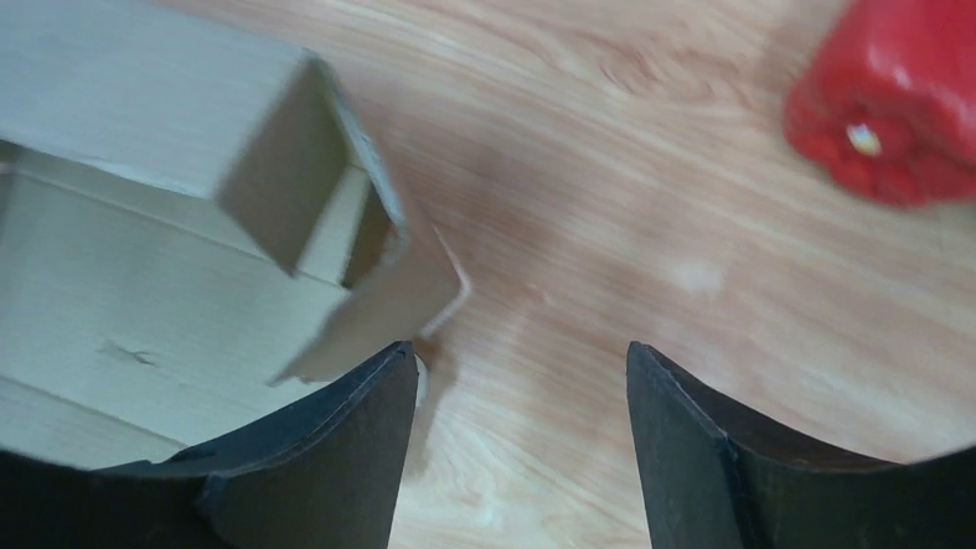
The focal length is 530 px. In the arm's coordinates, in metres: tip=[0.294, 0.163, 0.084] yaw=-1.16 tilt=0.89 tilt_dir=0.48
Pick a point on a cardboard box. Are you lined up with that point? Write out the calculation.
Cardboard box: pixel (225, 254)
Where the gripper would land if it went straight down: (522, 340)
Gap right in the picture ≈ -0.131 m
Gap up in the picture ≈ 0.038 m
Picture right, in the arm's axes = (cos(yaw), sin(yaw)) = (cos(-1.16), sin(-1.16)) = (0.399, -0.917)
Picture up, in the arm's axes = (-sin(yaw), cos(yaw)) = (0.917, 0.399)
Move = gap right * picture right + gap up * picture up = -0.131 * (0.399, -0.917) + 0.038 * (0.917, 0.399) = (-0.017, 0.135) m
Goal = tip + move = (0.294, 0.163) + (-0.017, 0.135) = (0.277, 0.298) m
Length of the move = sqrt((-0.017)^2 + 0.135^2) = 0.136 m
Lined up (within 0.02 m)? 0.136 >= 0.02, so no
